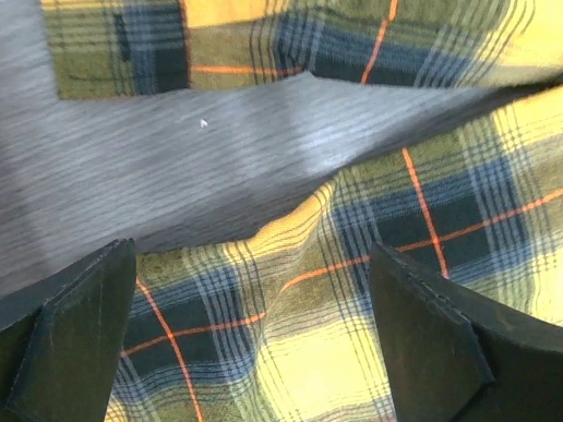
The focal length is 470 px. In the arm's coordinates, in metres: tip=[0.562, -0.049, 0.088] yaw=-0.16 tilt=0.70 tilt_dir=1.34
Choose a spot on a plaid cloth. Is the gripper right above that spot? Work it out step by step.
Plaid cloth: pixel (552, 202)
Going straight down, the gripper lands at: (244, 206)
Gap right in the picture ≈ 0.131 m
Gap up in the picture ≈ 0.005 m
Picture right, in the arm's axes = (cos(yaw), sin(yaw)) = (cos(-0.16), sin(-0.16)) = (0.987, -0.159)
Picture up, in the arm's axes = (-sin(yaw), cos(yaw)) = (0.159, 0.987)
Move = gap right × picture right + gap up × picture up = 0.131 × (0.987, -0.159) + 0.005 × (0.159, 0.987) = (0.130, -0.016) m
Target = tip + move = (0.562, -0.049) + (0.130, -0.016) = (0.692, -0.065) m
Distance to move = √(0.130² + (-0.016)²) = 0.131 m
Lined up (within 0.02 m)? 0.131 ≥ 0.02, so no
